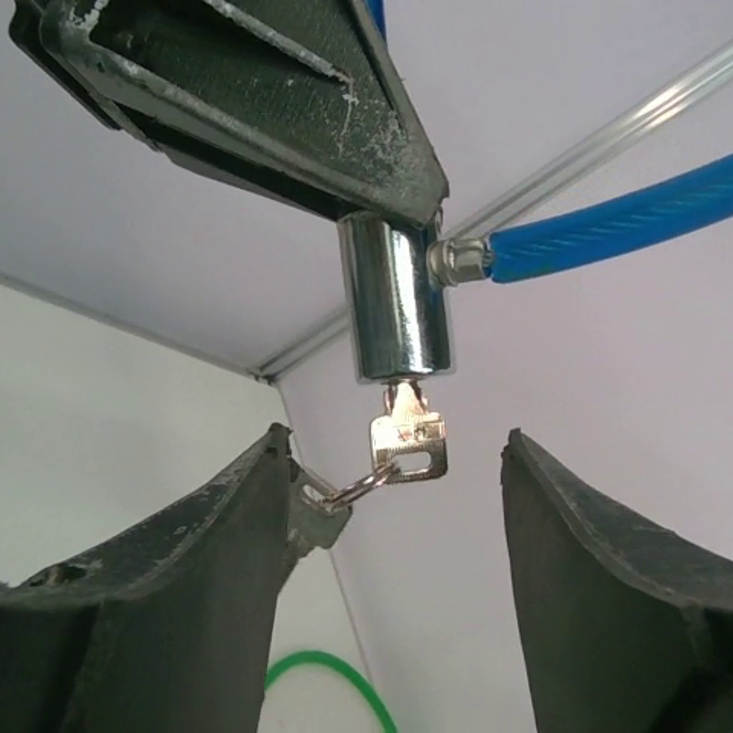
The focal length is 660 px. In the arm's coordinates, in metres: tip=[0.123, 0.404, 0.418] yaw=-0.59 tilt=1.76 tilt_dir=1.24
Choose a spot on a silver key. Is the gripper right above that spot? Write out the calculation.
Silver key: at (408, 440)
Where the gripper would land: (397, 441)
Error right in the picture ≈ 0.002 m
Error up in the picture ≈ 0.000 m
Picture right, in the arm's axes = (cos(yaw), sin(yaw)) = (cos(-0.59), sin(-0.59)) = (0.831, -0.556)
Picture up, in the arm's axes = (-sin(yaw), cos(yaw)) = (0.556, 0.831)
Move = error right × picture right + error up × picture up = 0.002 × (0.831, -0.556) + 0.000 × (0.556, 0.831) = (0.002, -0.001) m
Target = tip + move = (0.123, 0.404) + (0.002, -0.001) = (0.125, 0.403) m
Length of the move = √(0.002² + (-0.001)²) = 0.002 m
Lined up (within 0.02 m)? 0.002 < 0.02, so yes
